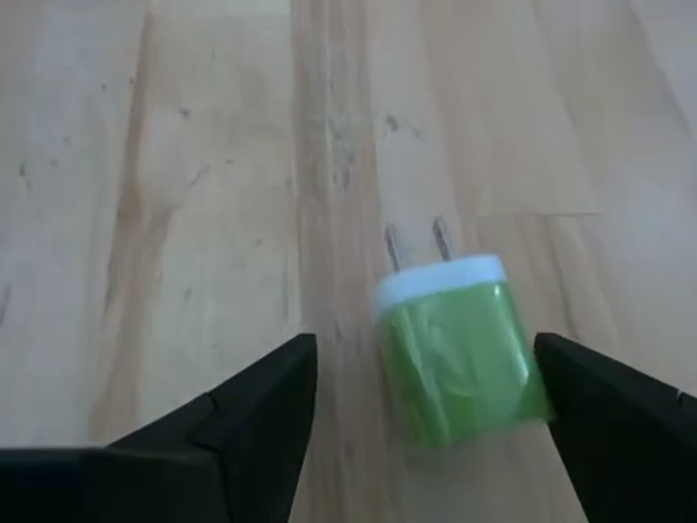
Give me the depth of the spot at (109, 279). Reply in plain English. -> Relative to the camera, the spot at (109, 279) sits at a depth of 11.4 centimetres.
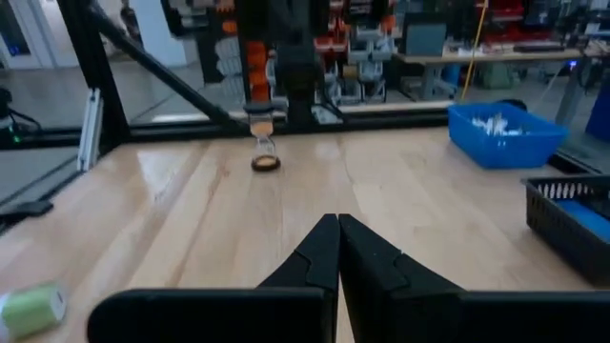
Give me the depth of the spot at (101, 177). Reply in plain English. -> Relative to the camera, the spot at (101, 177) sits at a depth of 48.3 centimetres.
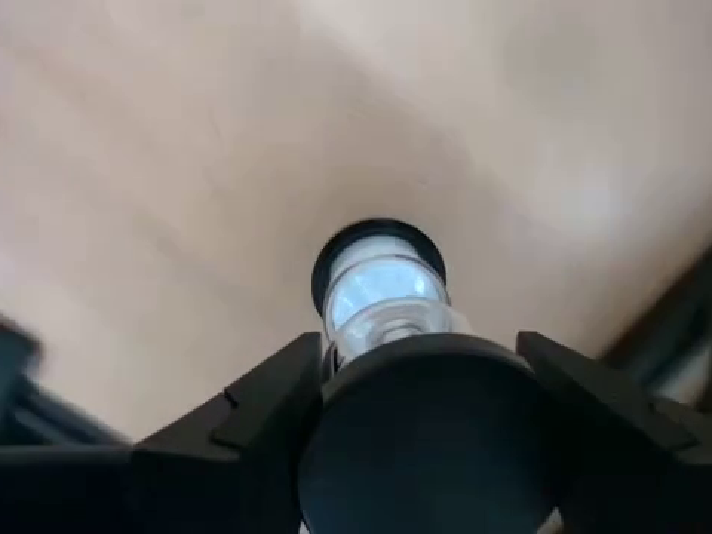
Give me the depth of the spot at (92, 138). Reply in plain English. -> Relative to the camera, the spot at (92, 138) sits at a depth of 18.5 centimetres.
